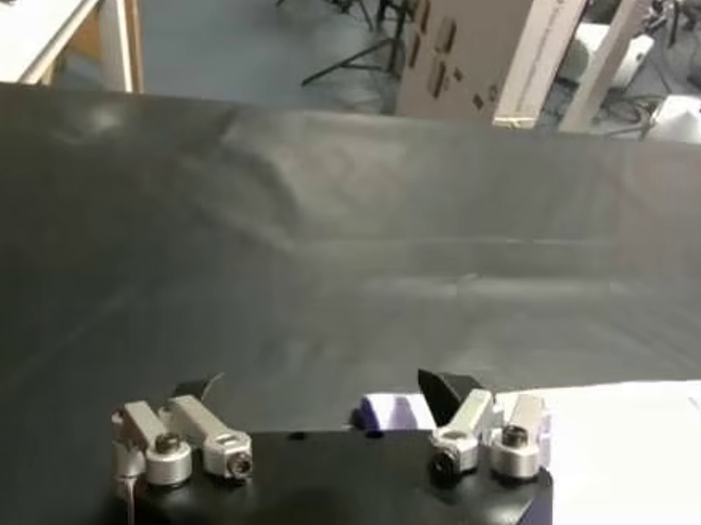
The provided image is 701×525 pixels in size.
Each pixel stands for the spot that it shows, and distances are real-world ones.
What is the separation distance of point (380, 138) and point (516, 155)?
11.1cm

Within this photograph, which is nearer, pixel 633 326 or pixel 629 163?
pixel 633 326

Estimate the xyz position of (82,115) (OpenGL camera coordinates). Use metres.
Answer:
(-0.201, 0.110, -0.374)

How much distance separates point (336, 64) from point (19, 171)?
2.375 metres

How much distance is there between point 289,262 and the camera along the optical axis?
302 mm

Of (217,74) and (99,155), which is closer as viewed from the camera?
(99,155)

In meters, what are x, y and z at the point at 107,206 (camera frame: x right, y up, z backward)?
(-0.150, 0.034, -0.309)

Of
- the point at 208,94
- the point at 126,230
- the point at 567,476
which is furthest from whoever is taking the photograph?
the point at 208,94

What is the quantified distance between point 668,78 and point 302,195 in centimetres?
332.7

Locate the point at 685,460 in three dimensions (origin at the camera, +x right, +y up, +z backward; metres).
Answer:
(0.147, -0.087, -0.245)

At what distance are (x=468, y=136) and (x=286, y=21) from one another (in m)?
2.738

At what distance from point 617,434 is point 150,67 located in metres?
2.415

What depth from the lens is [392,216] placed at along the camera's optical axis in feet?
1.144

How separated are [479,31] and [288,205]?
1.168 meters

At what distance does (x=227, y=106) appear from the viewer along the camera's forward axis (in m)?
0.415

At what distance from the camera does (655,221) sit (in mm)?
399

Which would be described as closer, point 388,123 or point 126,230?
point 126,230

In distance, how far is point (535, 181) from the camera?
0.410 m

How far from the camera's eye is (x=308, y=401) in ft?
0.787

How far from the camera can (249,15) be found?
285.8 cm

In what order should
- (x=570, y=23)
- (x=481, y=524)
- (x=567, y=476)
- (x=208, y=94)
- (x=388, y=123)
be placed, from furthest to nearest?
(x=208, y=94)
(x=570, y=23)
(x=388, y=123)
(x=567, y=476)
(x=481, y=524)

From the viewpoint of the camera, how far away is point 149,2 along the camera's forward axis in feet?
9.153

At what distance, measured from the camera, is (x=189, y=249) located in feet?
0.967
